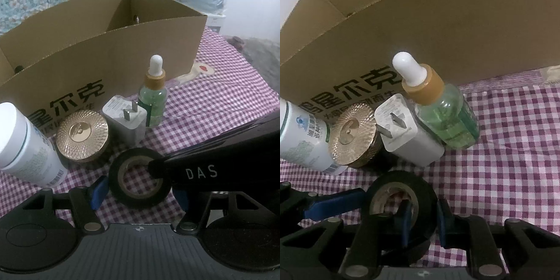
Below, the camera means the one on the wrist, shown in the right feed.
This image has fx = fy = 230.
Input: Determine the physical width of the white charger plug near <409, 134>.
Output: 2.8 cm
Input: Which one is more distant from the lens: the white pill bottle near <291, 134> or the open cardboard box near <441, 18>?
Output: the white pill bottle
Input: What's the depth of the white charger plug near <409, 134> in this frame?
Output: 15.0 cm
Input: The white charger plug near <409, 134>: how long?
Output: 6.0 cm
